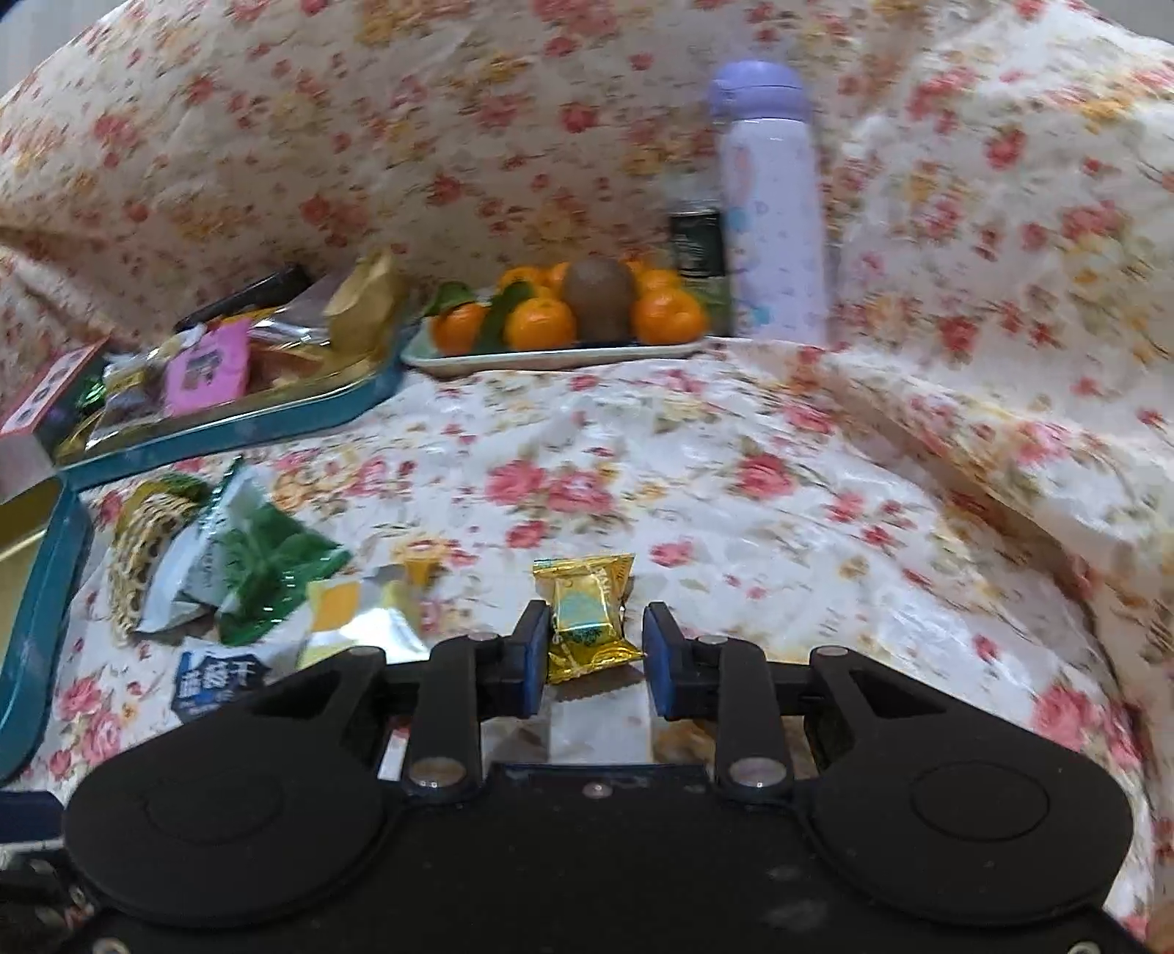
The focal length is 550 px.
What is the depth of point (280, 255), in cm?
38.2
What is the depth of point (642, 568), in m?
0.195
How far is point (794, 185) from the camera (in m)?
0.277
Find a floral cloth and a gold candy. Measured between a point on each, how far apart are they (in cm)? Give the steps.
Floral cloth: at (734, 470), depth ≈ 23.2 cm
Gold candy: at (591, 619), depth ≈ 13.6 cm
Gap across the image ≈ 7.2 cm
Depth gap = 23.2 − 13.6 = 9.6 cm
Total distance = √(gap across the image² + depth gap²) = √(7.2² + 9.6²) = 12.0 cm
